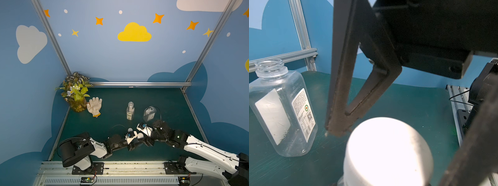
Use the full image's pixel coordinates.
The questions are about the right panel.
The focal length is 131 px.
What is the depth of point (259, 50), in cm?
48.9
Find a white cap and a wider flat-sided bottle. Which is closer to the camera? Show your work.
White cap: pixel (388, 158), depth ≈ 6.3 cm
Wider flat-sided bottle: pixel (280, 110), depth ≈ 19.6 cm
Comparison: 6.3 < 19.6
Closer: white cap
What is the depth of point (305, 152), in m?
0.247
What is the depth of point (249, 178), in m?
0.213
